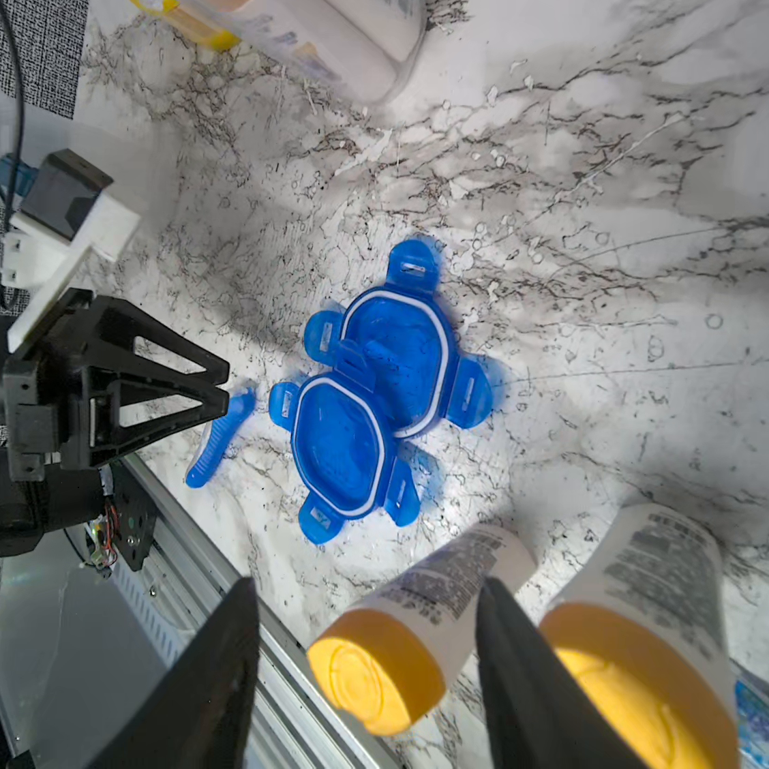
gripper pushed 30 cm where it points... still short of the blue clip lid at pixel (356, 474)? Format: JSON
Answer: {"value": false}
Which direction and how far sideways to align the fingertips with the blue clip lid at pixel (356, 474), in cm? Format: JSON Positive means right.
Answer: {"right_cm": -1}
